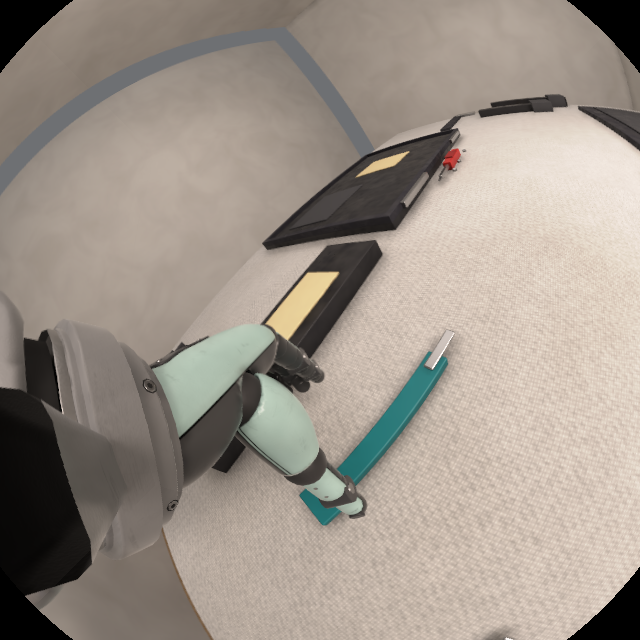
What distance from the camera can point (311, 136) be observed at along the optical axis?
232.6 cm

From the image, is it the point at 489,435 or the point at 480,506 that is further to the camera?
the point at 489,435

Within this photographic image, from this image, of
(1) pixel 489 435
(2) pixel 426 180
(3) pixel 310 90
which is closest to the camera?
(1) pixel 489 435

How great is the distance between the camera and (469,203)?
0.377 metres

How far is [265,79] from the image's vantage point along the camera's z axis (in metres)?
1.774

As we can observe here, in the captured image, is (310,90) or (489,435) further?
(310,90)

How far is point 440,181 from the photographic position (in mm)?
505

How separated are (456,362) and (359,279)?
0.214 metres

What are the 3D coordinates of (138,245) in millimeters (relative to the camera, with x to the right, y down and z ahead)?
(-1441, -592, 1497)

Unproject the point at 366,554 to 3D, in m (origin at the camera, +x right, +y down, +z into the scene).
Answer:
(0.039, 0.199, 0.136)

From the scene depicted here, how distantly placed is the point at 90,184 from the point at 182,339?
5.819 feet

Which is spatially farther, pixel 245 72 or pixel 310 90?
pixel 310 90

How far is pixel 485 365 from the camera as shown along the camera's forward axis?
19.6 centimetres

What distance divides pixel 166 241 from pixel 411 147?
6.068 feet

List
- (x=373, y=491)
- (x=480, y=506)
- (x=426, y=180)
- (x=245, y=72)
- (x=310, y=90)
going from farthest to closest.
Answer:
(x=310, y=90) > (x=245, y=72) > (x=426, y=180) > (x=373, y=491) > (x=480, y=506)

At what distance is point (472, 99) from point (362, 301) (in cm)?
272.9

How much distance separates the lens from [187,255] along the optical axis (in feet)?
5.859

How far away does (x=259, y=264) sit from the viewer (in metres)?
0.804

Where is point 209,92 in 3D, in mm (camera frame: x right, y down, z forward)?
(-1094, -2253, 1477)

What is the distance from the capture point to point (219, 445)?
61 mm

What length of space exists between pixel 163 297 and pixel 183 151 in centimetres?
130.5

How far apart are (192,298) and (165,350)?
1.661ft

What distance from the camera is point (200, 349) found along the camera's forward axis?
80 mm
